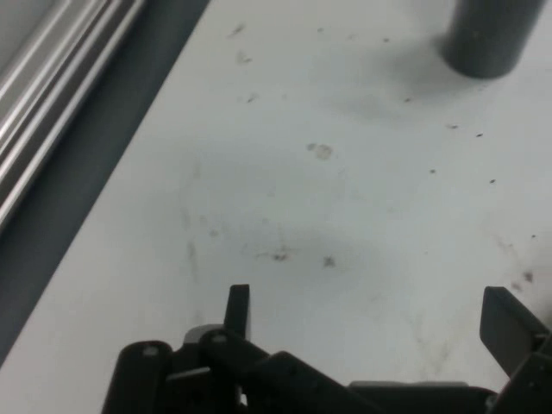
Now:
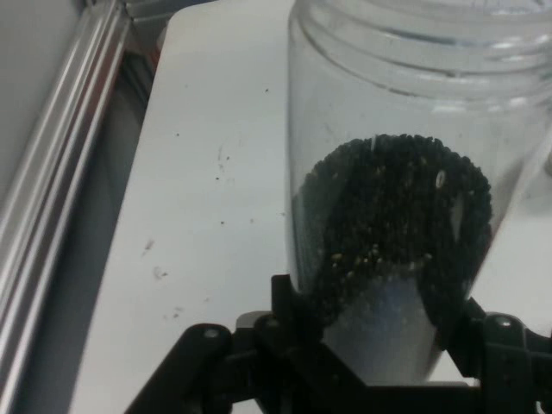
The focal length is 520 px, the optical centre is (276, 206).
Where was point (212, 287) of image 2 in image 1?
[292, 87]
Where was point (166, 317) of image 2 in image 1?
[240, 100]
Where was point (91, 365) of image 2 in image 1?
[158, 119]
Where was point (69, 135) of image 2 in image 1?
out of view
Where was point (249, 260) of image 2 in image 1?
[336, 73]
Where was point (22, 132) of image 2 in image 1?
out of view
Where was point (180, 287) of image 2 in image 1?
[260, 77]
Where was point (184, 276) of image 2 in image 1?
[266, 68]
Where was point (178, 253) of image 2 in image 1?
[265, 45]
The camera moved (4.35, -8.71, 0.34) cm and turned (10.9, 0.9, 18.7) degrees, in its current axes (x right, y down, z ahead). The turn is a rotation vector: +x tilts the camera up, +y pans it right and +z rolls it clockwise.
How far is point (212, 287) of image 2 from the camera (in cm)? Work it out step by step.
In image 1: (292, 87)
Lens distortion: small
Corrected for the turn = (292, 87) rotated by (-10.9, -0.9, -18.7) degrees = (261, 189)
Parallax in y = 189 - 287 = -98 px
Pixels from centre = 189 - 206 = -17 px
Depth = (focal length * move down - pixels from centre * move ahead) / parallax = (520 * (-8.71) - (-17) * 0.34) / (-98) = (-4529.2 - (-5.78)) / (-98) = -4523.42 / (-98) = 46.2 cm
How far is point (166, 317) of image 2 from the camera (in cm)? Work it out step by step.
In image 1: (240, 100)
Lens distortion: small
Corrected for the turn = (240, 100) rotated by (-10.9, -0.9, -18.7) degrees = (217, 217)
Parallax in y = 217 - 317 = -100 px
Pixels from centre = 217 - 206 = 11 px
Depth = (focal length * move down - pixels from centre * move ahead) / parallax = (520 * (-8.71) - 11 * 0.34) / (-100) = (-4529.2 - 3.74) / (-100) = -4532.94 / (-100) = 45.3 cm
